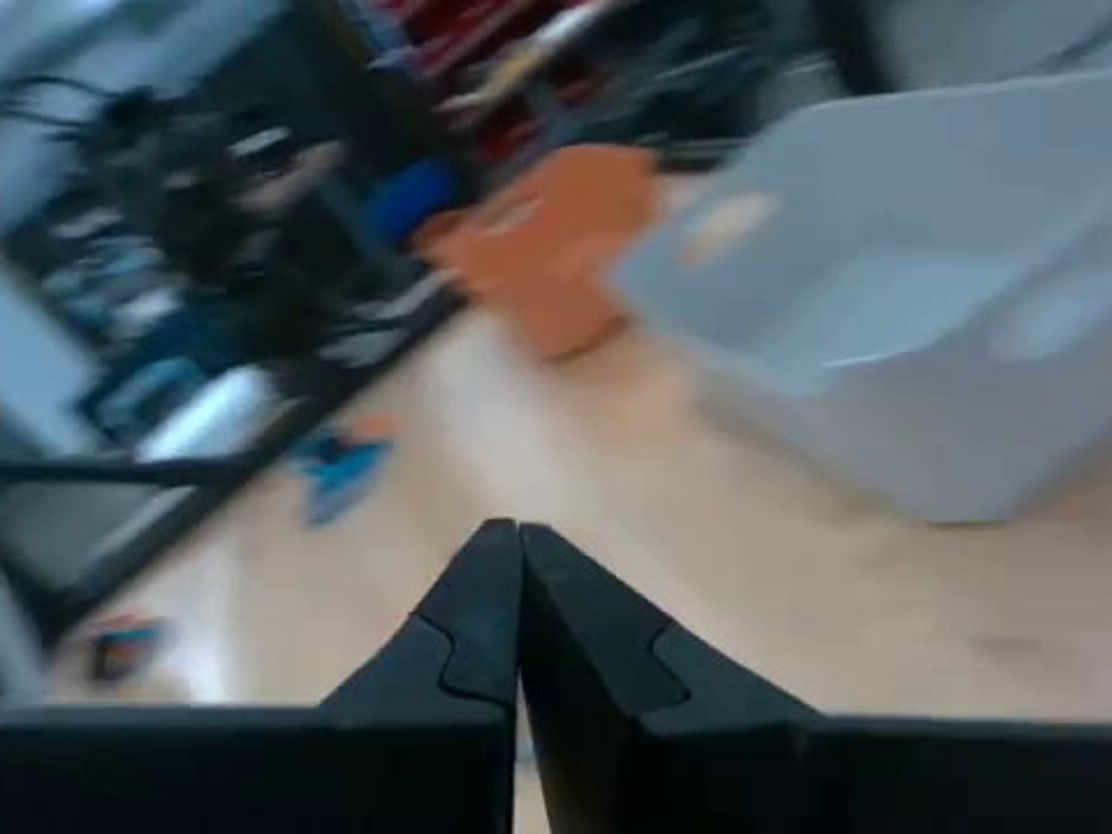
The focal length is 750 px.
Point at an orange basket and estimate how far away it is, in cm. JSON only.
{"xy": [545, 265], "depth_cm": 47.2}
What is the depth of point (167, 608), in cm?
63.7
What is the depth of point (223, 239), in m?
0.602
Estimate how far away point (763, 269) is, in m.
0.390
